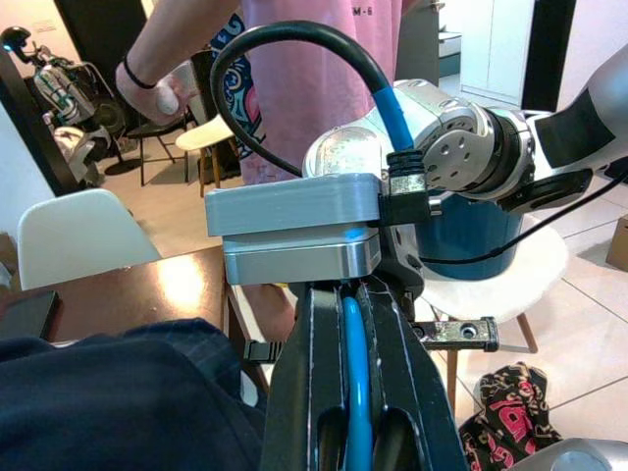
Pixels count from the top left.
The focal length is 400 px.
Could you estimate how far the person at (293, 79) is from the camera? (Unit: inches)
21.9 in

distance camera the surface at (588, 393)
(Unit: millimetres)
1040 mm

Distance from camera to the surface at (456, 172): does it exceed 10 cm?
Yes

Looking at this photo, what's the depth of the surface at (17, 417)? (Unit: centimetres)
21.6 cm

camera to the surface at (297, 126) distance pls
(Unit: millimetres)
593 mm

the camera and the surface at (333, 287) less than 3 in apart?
No

